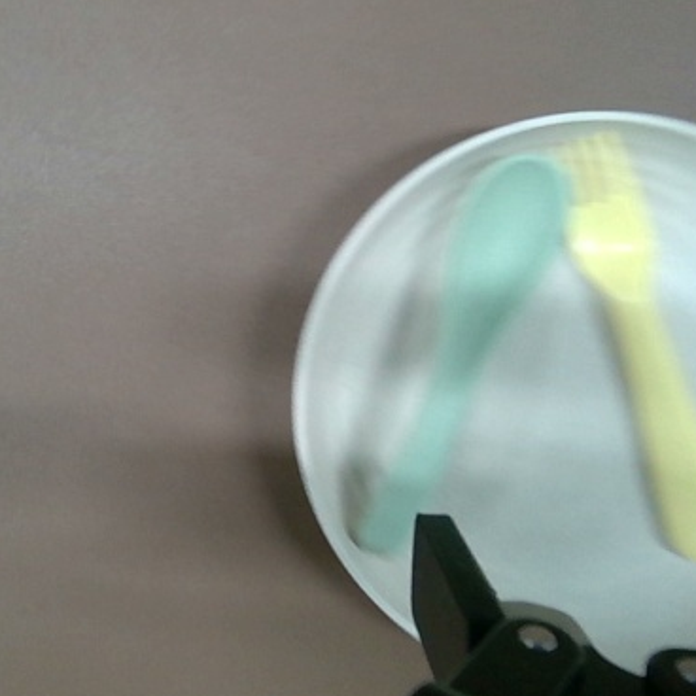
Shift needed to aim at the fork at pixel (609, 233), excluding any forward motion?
Move 5.6 inches to the right and 2.7 inches up.
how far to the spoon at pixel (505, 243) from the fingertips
Around 6.1 inches to the spoon.
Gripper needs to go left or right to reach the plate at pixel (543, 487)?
Right, that's it.
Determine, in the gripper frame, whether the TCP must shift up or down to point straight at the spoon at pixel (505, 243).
For pointing at the spoon at pixel (505, 243), the required vertical shift in the end effector's frame is up.
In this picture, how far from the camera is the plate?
About 10.8 inches from the camera.
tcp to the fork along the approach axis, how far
The fork: 4.1 inches.
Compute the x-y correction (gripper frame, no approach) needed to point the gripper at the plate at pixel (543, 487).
The alignment correction needed for the plate at pixel (543, 487) in gripper coordinates is 4.8 inches to the right and 1.0 inches down.
